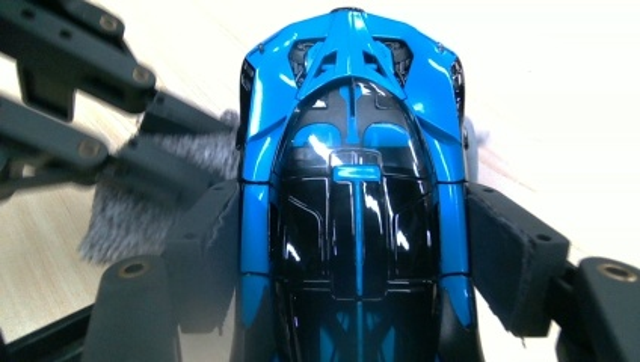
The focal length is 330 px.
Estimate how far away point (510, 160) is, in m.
0.202
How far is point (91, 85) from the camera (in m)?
0.115
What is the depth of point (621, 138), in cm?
20.6
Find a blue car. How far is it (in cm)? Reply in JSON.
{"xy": [356, 287], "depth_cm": 7.6}
